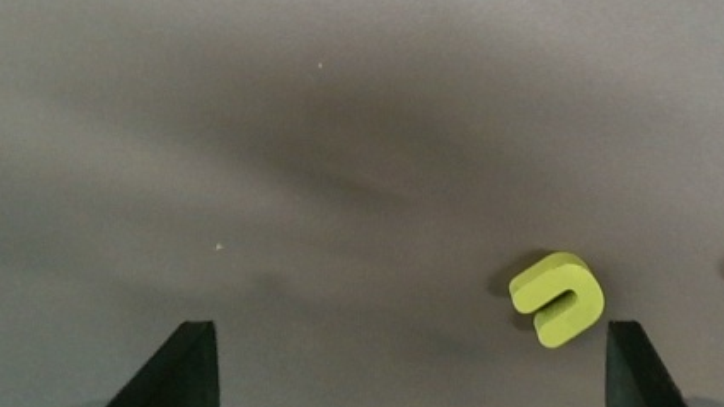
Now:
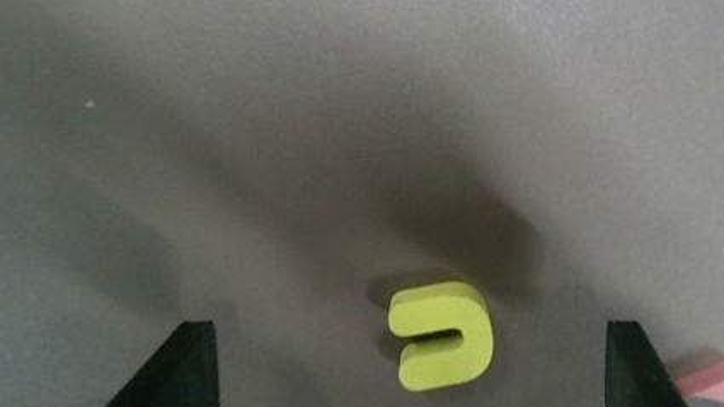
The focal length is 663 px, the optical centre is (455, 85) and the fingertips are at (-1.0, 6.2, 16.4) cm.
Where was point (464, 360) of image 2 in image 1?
[584, 310]
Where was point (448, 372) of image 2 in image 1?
[576, 322]
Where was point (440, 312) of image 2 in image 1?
[551, 283]
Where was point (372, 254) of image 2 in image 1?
[480, 260]
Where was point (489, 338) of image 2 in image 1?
[596, 286]
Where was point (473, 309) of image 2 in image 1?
[575, 270]
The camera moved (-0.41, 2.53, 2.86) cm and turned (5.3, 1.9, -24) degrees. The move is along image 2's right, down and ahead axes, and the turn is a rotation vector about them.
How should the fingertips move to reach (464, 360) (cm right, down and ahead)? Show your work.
Match in image 1: (584, 310)
Lens distortion: small
With the camera's turn undone = (584, 310) rotated by (-5.3, -1.9, 24) degrees = (448, 408)
Disparity in y = 408 - 360 = 48 px
Pixels from centre = 408 - 85 = 323 px
Depth = (focal length * move down - pixels from centre * move ahead) / disparity = (663 * 2.53 - 323 * 2.86) / 48 = (1677.39 - 923.78) / 48 = 753.61 / 48 = 15.7 cm
Right of the camera = (x - centre x) * depth / focal length = (464 - 455) * 15.7 / 663 = 0.2 cm
Down from the camera = (y - centre y) * depth / focal length = (360 - 85) * 15.7 / 663 = 6.5 cm
From the fingertips = (right, down, depth) - fingertips = (0.2, 6.5, 15.7) - (-1.0, 6.2, 16.4) = (1.2, 0.3, -0.7) cm
Is that point where the fingertips would close? yes
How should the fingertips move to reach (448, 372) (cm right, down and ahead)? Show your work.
Match in image 1: (576, 322)
Lens distortion: small
With the camera's turn undone = (576, 322) rotated by (-5.3, -1.9, 24) degrees = (435, 417)
Disparity in y = 417 - 372 = 45 px
Pixels from centre = 417 - 85 = 332 px
Depth = (focal length * move down - pixels from centre * move ahead) / disparity = (663 * 2.53 - 332 * 2.86) / 45 = (1677.39 - 949.52) / 45 = 727.87 / 45 = 16.2 cm
Right of the camera = (x - centre x) * depth / focal length = (448 - 455) * 16.2 / 663 = -0.2 cm
Down from the camera = (y - centre y) * depth / focal length = (372 - 85) * 16.2 / 663 = 7.0 cm
From the fingertips = (right, down, depth) - fingertips = (-0.2, 7.0, 16.2) - (-1.0, 6.2, 16.4) = (0.8, 0.8, -0.2) cm
Is that point where the fingertips would close? yes
